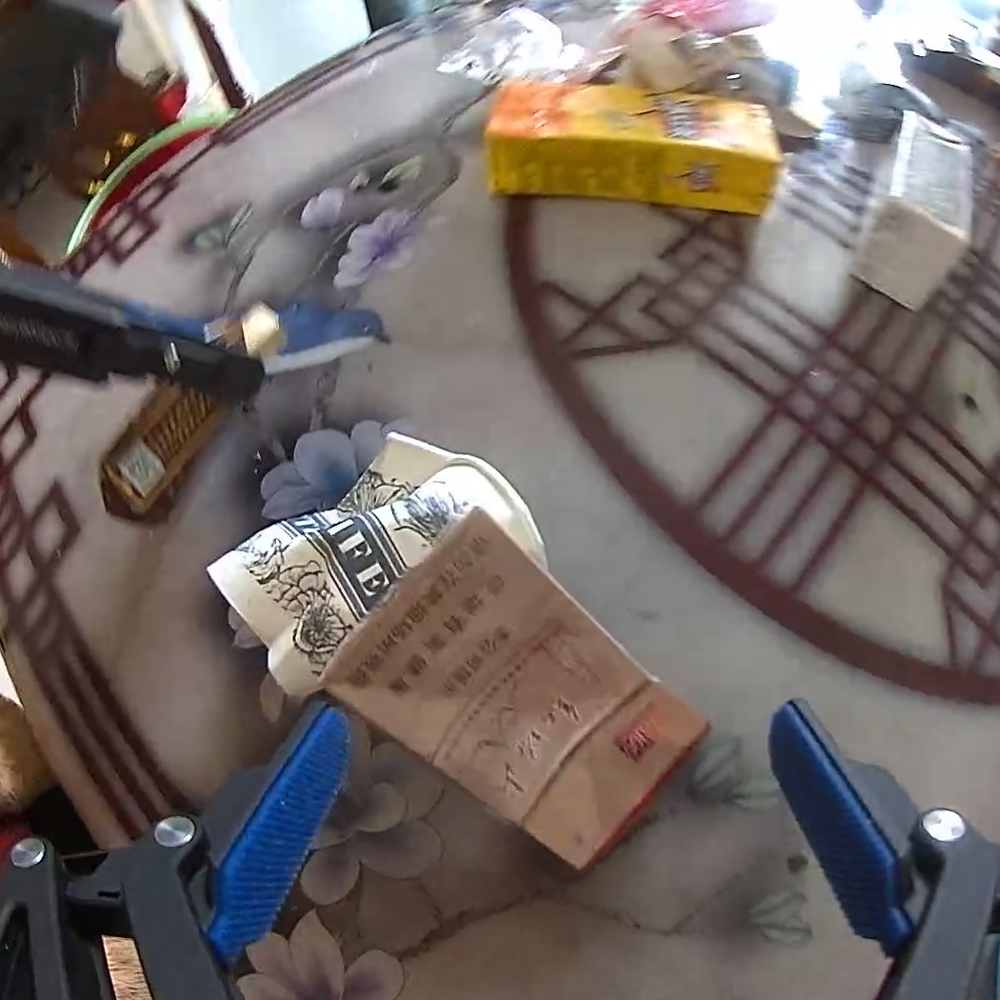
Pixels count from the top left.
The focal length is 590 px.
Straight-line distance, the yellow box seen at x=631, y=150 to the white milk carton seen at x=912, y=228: 12 cm.
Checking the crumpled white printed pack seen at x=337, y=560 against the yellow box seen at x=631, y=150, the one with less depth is the crumpled white printed pack.
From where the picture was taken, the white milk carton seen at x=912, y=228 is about 18 cm away.
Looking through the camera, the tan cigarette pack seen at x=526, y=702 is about 14 cm away.
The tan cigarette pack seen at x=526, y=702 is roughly 5 cm across.
